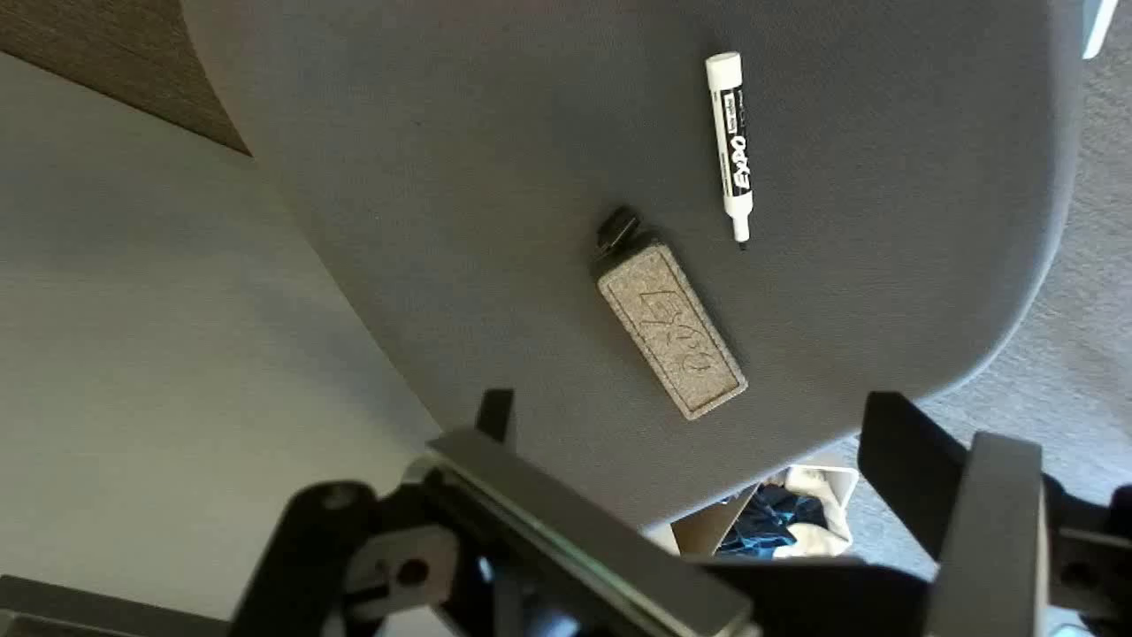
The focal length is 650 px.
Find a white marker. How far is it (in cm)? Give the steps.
Location: (730, 146)
Edge pixels: (722, 53), (738, 244)
Size in pixels = √((738 − 722)² + (244 − 53)²) = 192 px
Actual size ≈ 11.4 cm
Distance = focal length × actual size ÷ size in pixels = 650 × 11.4 ÷ 192 = 38.6 cm
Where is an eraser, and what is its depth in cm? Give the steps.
Location: (675, 331)
Edge pixels: (606, 221), (715, 407)
Size in pixels = √((715 − 606)² + (407 − 221)²) = 216 px
Actual size ≈ 14.7 cm
Distance = focal length × actual size ÷ size in pixels = 650 × 14.7 ÷ 216 = 44.2 cm
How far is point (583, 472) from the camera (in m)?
0.502
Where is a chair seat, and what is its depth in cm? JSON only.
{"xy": [495, 133], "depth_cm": 37.6}
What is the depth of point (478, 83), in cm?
36.3
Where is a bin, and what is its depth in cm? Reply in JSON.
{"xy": [845, 485], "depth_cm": 118.4}
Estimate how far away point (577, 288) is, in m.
0.428
